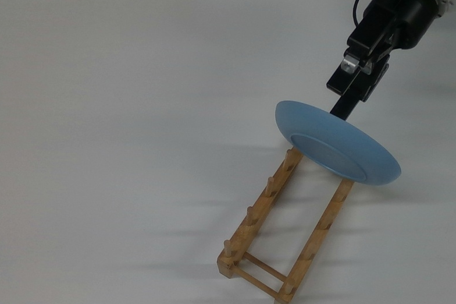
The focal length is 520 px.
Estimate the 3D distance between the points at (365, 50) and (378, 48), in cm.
5.2
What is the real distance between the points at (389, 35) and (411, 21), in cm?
2.8
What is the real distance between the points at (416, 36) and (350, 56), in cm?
9.8
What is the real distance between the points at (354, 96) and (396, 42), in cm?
8.2
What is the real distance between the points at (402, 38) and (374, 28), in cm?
8.2
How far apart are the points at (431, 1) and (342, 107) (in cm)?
16.3
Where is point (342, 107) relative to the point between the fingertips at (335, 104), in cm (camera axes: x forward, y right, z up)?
4.4, 1.4, -0.2
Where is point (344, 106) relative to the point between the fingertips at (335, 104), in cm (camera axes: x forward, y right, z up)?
4.3, 1.7, -0.1
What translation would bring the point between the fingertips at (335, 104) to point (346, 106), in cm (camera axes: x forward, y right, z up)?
4.3, 1.9, 0.0
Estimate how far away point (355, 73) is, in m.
0.558
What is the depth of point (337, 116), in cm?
64.3
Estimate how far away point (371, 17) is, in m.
0.554
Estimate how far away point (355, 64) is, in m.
0.554
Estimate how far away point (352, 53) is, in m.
0.555
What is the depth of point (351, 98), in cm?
64.8
